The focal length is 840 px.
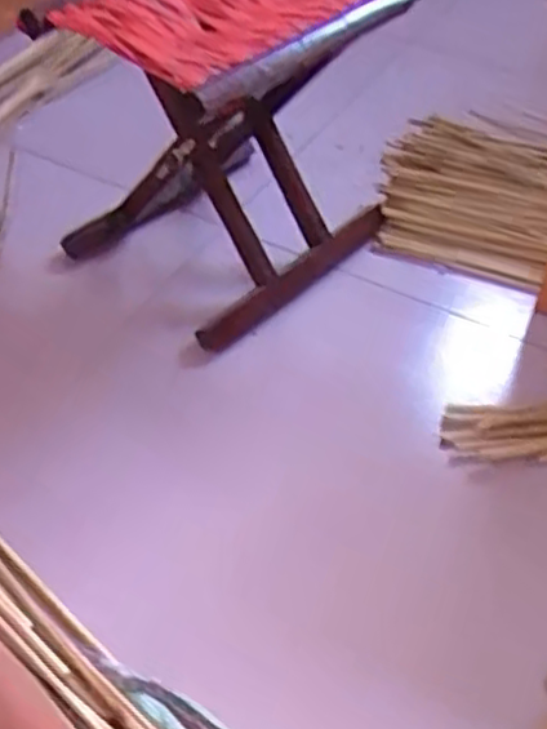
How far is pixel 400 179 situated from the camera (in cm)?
110.5

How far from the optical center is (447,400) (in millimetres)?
877

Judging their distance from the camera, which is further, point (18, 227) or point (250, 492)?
point (18, 227)

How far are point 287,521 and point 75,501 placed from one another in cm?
22.9

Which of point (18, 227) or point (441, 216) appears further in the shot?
point (18, 227)

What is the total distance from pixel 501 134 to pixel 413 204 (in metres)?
0.263

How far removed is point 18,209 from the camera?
118.3 centimetres

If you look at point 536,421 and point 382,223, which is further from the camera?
point 382,223

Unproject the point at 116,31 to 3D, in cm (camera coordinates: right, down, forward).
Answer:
(-14.7, -31.1, 79.2)

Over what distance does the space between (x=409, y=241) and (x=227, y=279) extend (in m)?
0.237

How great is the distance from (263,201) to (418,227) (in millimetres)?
202

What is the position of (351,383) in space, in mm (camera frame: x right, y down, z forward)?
(83, 21, 901)

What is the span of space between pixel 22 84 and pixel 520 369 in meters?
0.844

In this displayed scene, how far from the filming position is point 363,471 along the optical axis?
0.860 m

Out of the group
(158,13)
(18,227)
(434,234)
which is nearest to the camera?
(158,13)

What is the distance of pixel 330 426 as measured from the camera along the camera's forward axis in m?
0.872

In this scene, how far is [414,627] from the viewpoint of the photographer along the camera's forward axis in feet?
2.718

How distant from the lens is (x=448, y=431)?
2.792 ft

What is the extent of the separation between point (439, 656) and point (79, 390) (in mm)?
465

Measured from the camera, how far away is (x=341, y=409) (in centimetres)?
87.7

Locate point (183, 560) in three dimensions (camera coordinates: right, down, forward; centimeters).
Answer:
(-9.5, 20.8, 87.9)

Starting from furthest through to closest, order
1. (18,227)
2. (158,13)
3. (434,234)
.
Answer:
(18,227) > (434,234) > (158,13)

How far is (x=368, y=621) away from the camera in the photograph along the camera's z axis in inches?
33.07
